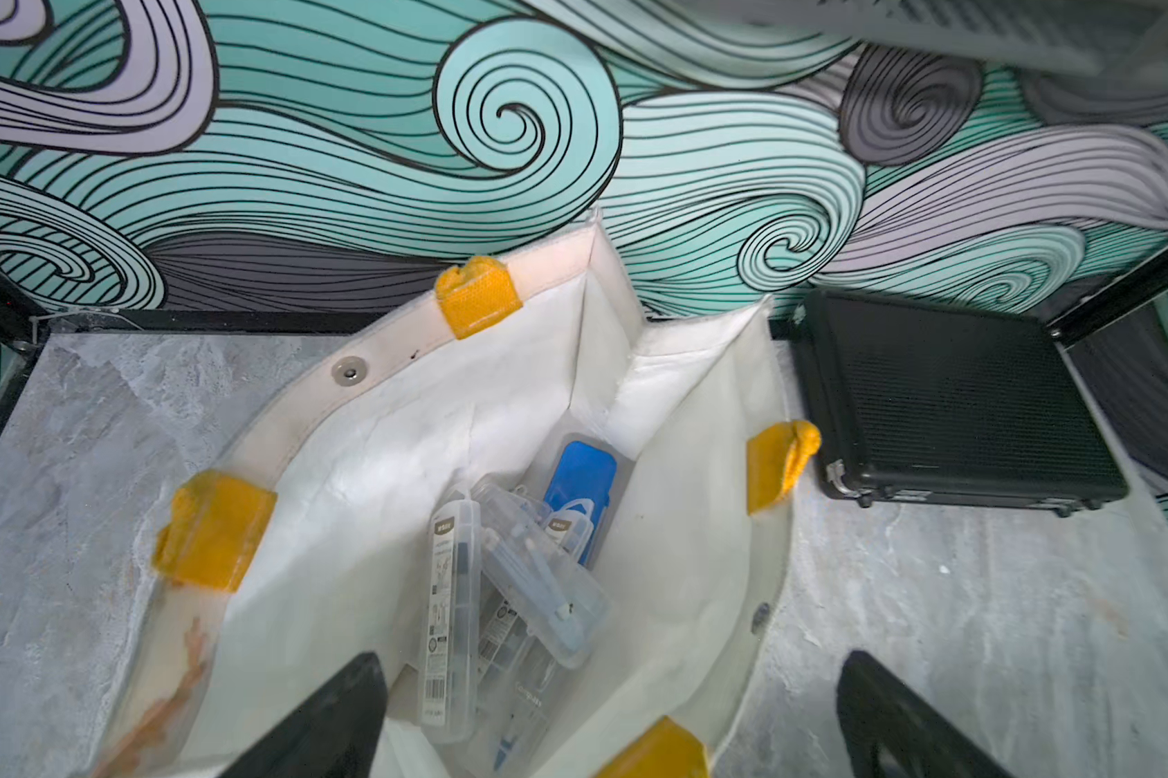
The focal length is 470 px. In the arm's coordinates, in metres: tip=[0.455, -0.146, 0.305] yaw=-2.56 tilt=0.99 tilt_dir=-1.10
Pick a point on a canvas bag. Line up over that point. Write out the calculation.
Canvas bag: pixel (419, 404)
Spot straight below the gripper: (551, 679)
Offset right in the picture: about -0.084 m
Offset up in the picture: about 0.123 m
Picture right, in the arm's axes = (cos(yaw), sin(yaw)) = (cos(-2.56), sin(-2.56)) = (-0.836, -0.549)
Picture up, in the arm's axes = (-sin(yaw), cos(yaw)) = (0.549, -0.836)
Move = offset right * picture right + offset up * picture up = -0.084 * (-0.836, -0.549) + 0.123 * (0.549, -0.836) = (0.138, -0.057) m
Goal = tip + move = (0.455, -0.146) + (0.138, -0.057) = (0.593, -0.203) m
Length of the move = sqrt(0.138^2 + (-0.057)^2) = 0.149 m
Lined up already (within 0.02 m)? 0.149 >= 0.02, so no
